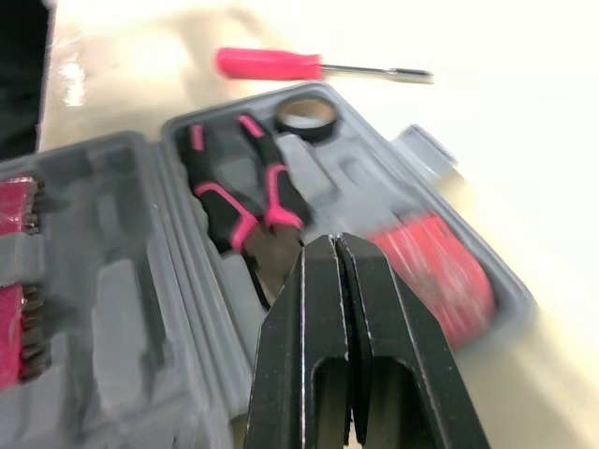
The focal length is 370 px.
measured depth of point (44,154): 0.209 meters
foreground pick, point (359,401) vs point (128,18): point (359,401)
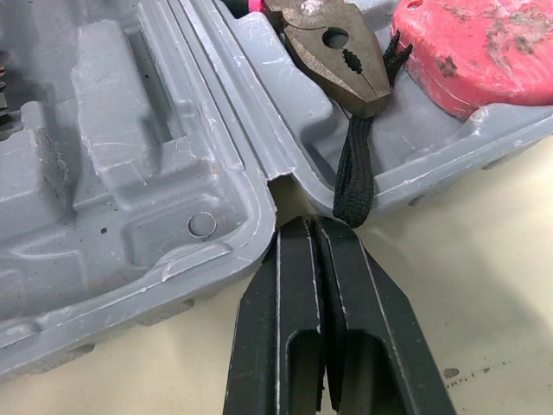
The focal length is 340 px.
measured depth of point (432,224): 0.102 meters
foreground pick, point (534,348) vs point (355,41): point (534,348)
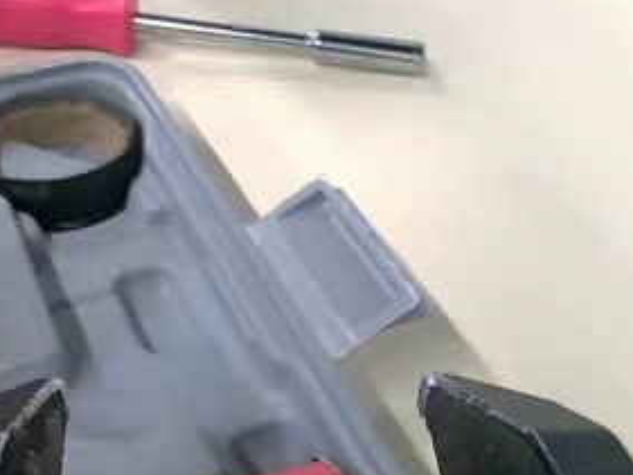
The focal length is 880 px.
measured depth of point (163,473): 0.146 meters
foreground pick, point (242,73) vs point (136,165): point (136,165)
